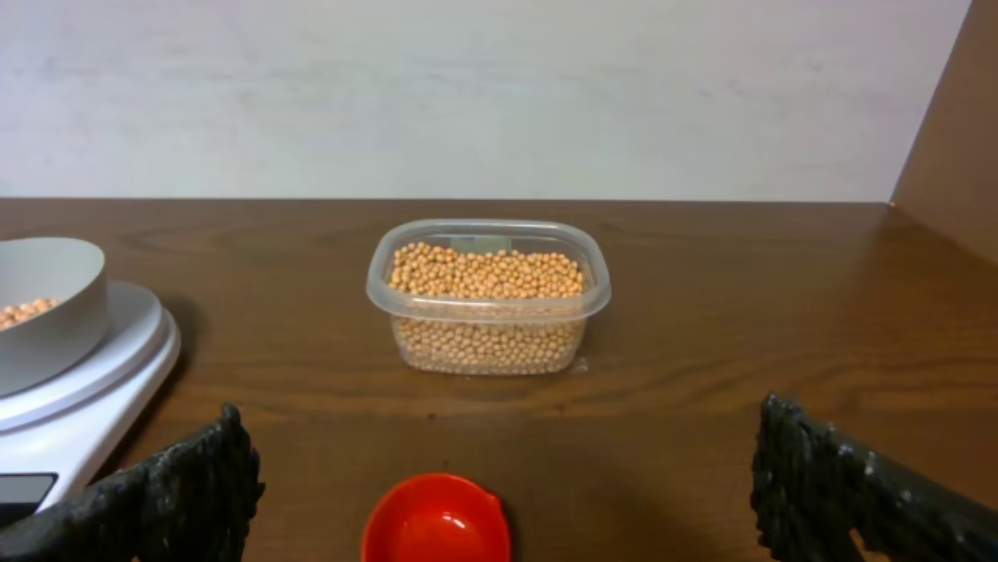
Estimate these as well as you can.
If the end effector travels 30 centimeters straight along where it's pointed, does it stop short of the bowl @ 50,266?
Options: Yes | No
No
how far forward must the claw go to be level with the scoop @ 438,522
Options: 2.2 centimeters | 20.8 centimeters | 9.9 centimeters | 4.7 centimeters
9.9 centimeters
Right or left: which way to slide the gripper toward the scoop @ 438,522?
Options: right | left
left
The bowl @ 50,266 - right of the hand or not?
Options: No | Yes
No
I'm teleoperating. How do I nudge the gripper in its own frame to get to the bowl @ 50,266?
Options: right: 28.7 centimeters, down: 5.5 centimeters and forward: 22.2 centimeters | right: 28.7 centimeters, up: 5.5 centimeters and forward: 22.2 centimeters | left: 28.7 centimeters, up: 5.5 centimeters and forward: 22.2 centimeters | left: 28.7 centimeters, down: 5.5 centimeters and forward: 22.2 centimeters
left: 28.7 centimeters, down: 5.5 centimeters and forward: 22.2 centimeters
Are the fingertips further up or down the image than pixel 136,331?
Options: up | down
down
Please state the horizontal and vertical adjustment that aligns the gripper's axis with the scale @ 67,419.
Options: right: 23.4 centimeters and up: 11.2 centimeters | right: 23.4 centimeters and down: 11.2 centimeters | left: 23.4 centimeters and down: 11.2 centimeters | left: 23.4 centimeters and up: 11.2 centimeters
left: 23.4 centimeters and down: 11.2 centimeters
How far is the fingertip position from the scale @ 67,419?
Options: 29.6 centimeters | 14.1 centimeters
29.6 centimeters
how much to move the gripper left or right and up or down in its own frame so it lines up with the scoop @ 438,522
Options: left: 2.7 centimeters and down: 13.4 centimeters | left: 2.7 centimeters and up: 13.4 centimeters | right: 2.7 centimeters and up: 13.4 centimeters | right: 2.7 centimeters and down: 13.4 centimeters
left: 2.7 centimeters and down: 13.4 centimeters
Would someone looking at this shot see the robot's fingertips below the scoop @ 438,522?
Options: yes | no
no
